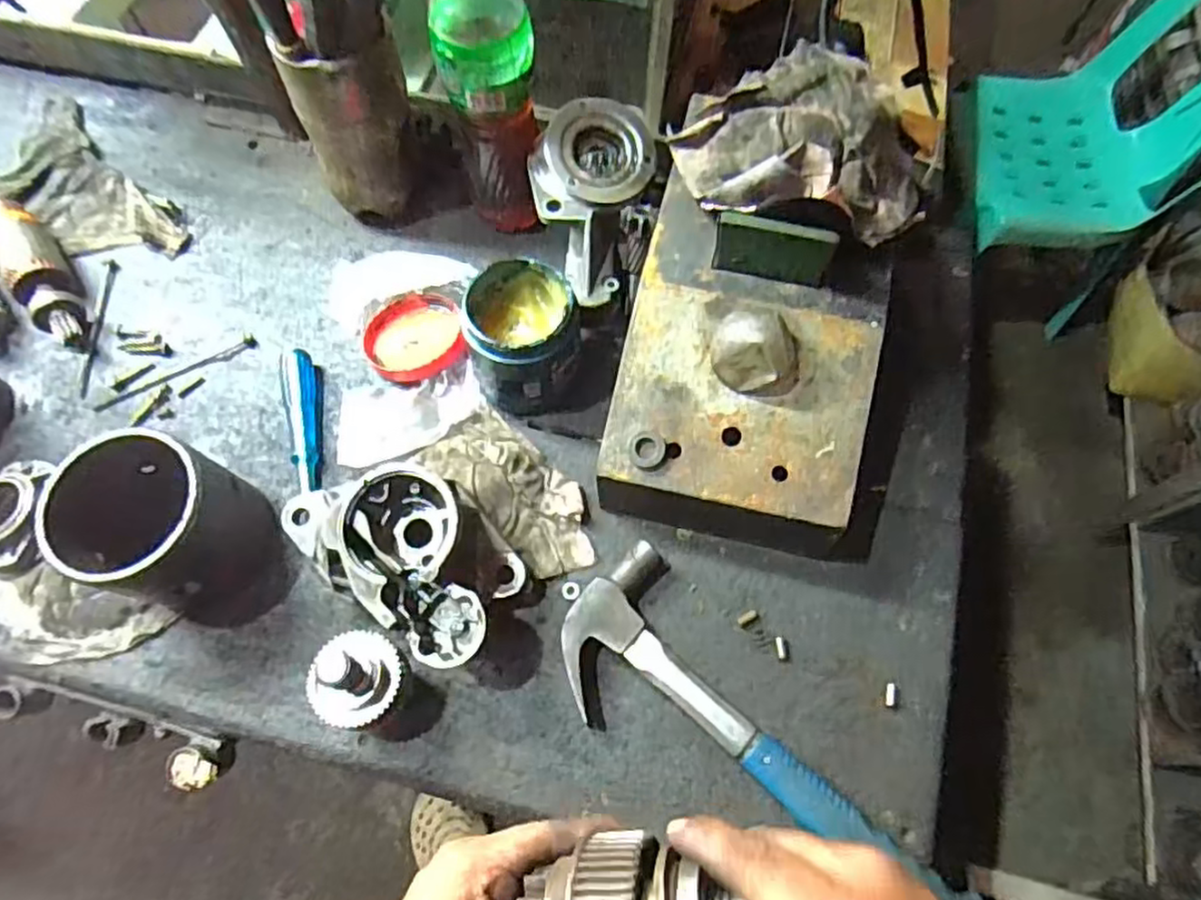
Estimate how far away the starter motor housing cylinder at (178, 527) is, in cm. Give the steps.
Opposite edges: (41, 495), (292, 583)
Physical size ≈ 19.6 cm
Size in the image = sqrt((292 - 41)^2 + (583 - 495)^2) = 266 px
Focal length ≈ 720 px
Depth = focal length * physical size / size in the image = 720 * 19.6 / 266 = 53.1 cm
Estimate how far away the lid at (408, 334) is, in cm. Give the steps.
Opposite edges: (361, 340), (465, 341)
Physical size ≈ 9.3 cm
Size in the image = sqrt((465 - 361)^2 + (341 - 340)^2) = 104 px
Depth = focal length * physical size / size in the image = 720 * 9.3 / 104 = 64.4 cm
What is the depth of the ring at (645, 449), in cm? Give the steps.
Opposite edges: (647, 431), (647, 471)
Physical size ≈ 2.8 cm
Size in the image = 471 - 431 = 40 px
Depth = focal length * physical size / size in the image = 720 * 2.8 / 40 = 50.4 cm
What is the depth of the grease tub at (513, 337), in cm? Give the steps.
Opposite edges: (520, 258), (520, 416)
Physical size ≈ 12.9 cm
Size in the image = 416 - 258 = 158 px
Depth = focal length * physical size / size in the image = 720 * 12.9 / 158 = 58.8 cm
